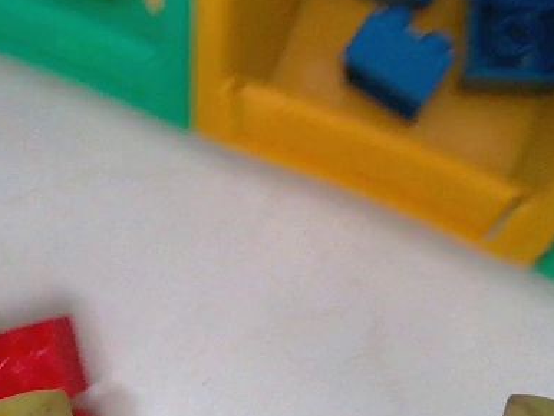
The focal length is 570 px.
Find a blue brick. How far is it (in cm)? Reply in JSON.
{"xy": [395, 65], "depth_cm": 18.2}
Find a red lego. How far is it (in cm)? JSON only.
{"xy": [32, 356], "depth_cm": 21.1}
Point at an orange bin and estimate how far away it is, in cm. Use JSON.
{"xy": [517, 165], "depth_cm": 20.3}
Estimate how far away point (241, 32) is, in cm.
17.2
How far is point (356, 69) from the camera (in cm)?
18.8
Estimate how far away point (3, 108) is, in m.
0.241
